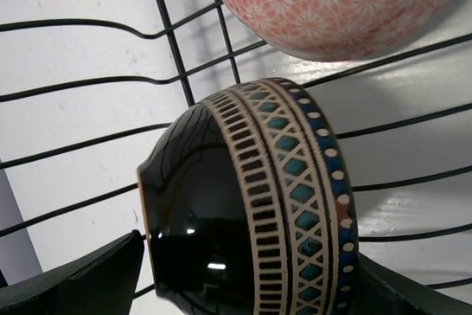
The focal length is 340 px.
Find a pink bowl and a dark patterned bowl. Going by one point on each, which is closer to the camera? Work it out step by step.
Pink bowl: pixel (317, 27), depth ≈ 12.1 cm
Dark patterned bowl: pixel (248, 196), depth ≈ 9.7 cm
Compare the depths: 9.7 < 12.1
Closer: dark patterned bowl
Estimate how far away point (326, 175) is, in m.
0.097
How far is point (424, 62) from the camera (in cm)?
15.5
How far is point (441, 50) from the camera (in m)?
0.150
